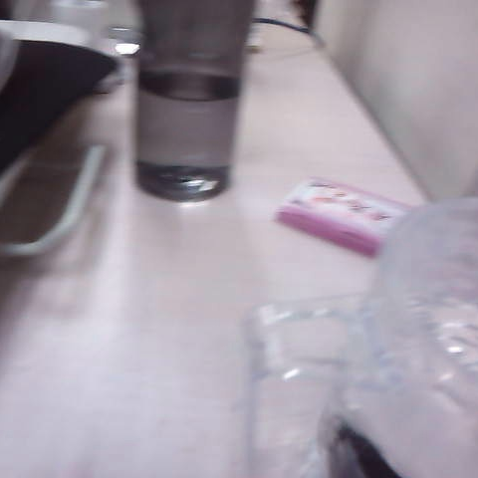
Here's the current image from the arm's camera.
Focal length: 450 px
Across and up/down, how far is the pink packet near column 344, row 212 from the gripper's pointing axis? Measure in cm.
right by 9.7 cm, down by 4.0 cm
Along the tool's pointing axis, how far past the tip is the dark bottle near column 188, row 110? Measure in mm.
202 mm
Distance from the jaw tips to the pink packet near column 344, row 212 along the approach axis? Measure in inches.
7.3 in
